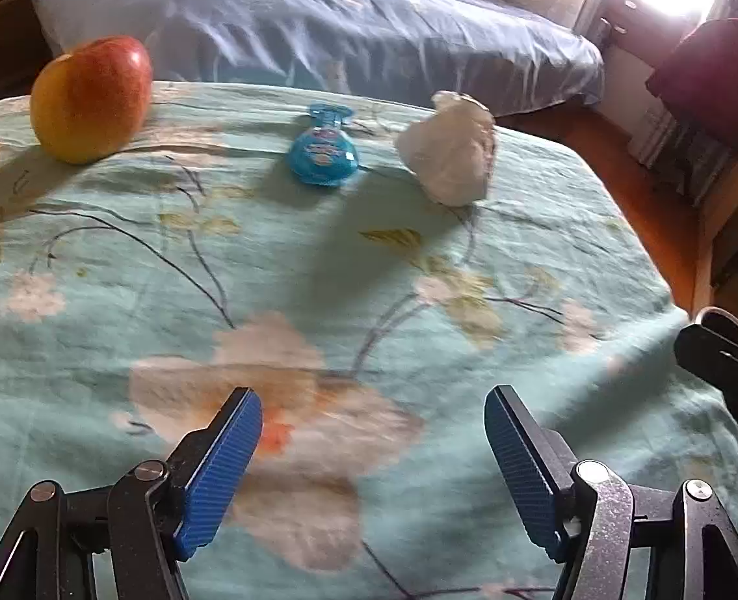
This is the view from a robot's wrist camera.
**Determine the distance from the spot at pixel (590, 131) to the spot at pixel (379, 270). In inches, please. Digits only.**
91.1

**I'd like the distance from the camera to the spot at pixel (379, 270). In inches, please. Digits only.**
8.0

**Compute the depth of the spot at pixel (164, 451) in camera coordinates. In inches, please. Digits only.**
4.9

**I want to know how far the spot at pixel (573, 92) is from the camera. In inches, please. Digits only.**
45.6

**If you measured straight from the spot at pixel (135, 90) to the spot at pixel (573, 92) with a ruler, what would you get (inches)? Digits only.**
56.5

